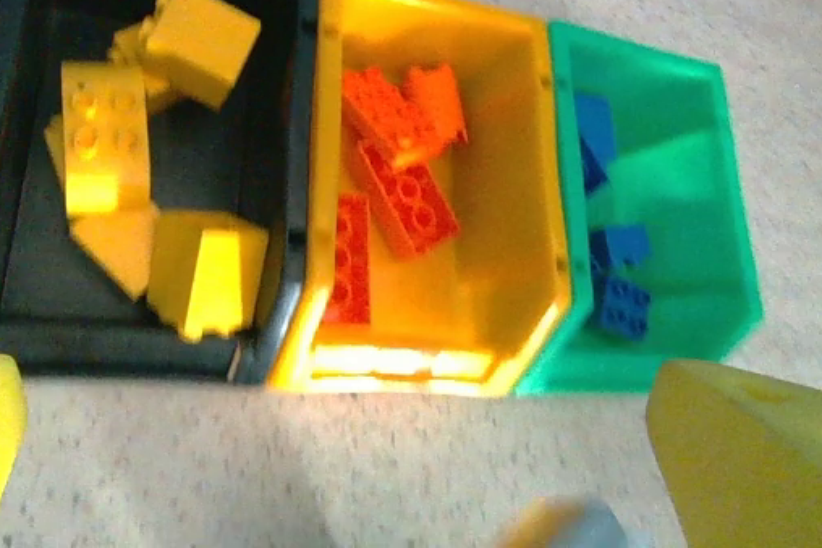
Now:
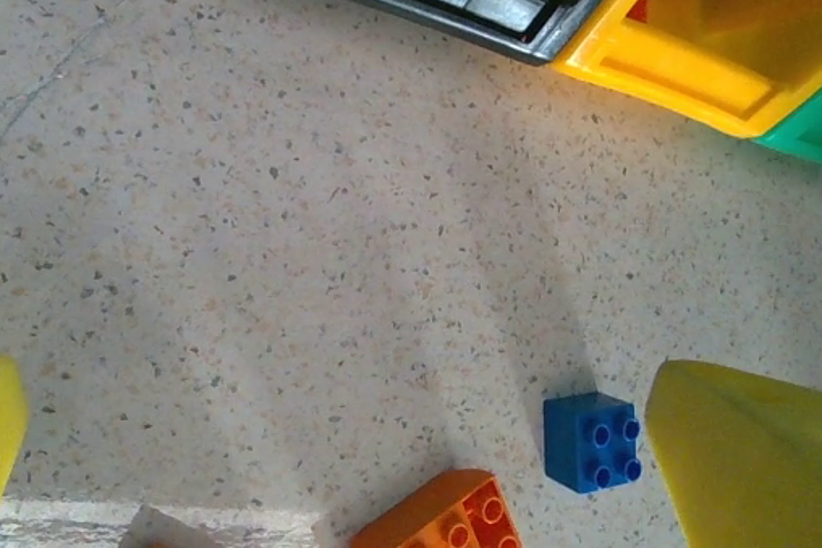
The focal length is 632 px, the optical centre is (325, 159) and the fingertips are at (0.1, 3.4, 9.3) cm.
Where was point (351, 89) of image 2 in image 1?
[87, 435]
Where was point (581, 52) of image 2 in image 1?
[286, 375]
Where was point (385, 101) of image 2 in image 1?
[123, 437]
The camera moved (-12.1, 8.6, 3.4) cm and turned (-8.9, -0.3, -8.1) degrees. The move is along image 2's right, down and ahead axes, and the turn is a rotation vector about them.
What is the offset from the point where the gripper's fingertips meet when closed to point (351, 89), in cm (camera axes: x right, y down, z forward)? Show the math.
In image 1: (87, 435)
Lens distortion: small
Without the rotation = (87, 435) rotated by (8.9, 0.3, 8.1) degrees = (74, 291)
Disparity in x = 74 − 351 = -277 px
Pixels from centre = 74 − 325 = -251 px
Depth = (focal length × move right − pixels from centre × move ahead) / disparity = (632 × (-12.1) − (-251) × 3.4) / (-277) = (-7647.2 − (-853.4)) / (-277) = -6793.8 / (-277) = 24.5 cm
Right of the camera = (x − centre x) × depth / focal length = (351 − 325) × 24.5 / 632 = 1.0 cm
Down from the camera = (y − centre y) × depth / focal length = (89 − 159) × 24.5 / 632 = -2.7 cm
From the fingertips = (right, down, depth) − fingertips = (1.0, -2.7, 24.5) − (0.1, 3.4, 9.3) = (0.9, -6.1, 15.2) cm
Between the fingers? no
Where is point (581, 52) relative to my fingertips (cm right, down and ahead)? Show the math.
In image 1: (286, 375)
Lens distortion: small
Without the rotation = (286, 375) rotated by (8.9, 0.3, 8.1) degrees = (269, 263)
Disparity in x = 269 − 581 = -312 px
Pixels from centre = 269 − 325 = -56 px
Depth = (focal length × move right − pixels from centre × move ahead) / disparity = (632 × (-12.1) − (-56) × 3.4) / (-312) = (-7647.2 − (-190.4)) / (-312) = -7456.8 / (-312) = 23.9 cm
Right of the camera = (x − centre x) × depth / focal length = (581 − 325) × 23.9 / 632 = 9.7 cm
Down from the camera = (y − centre y) × depth / focal length = (52 − 159) × 23.9 / 632 = -4.0 cm
From the fingertips = (right, down, depth) − fingertips = (9.7, -4.0, 23.9) − (0.1, 3.4, 9.3) = (9.6, -7.4, 14.6) cm
Between the fingers? no
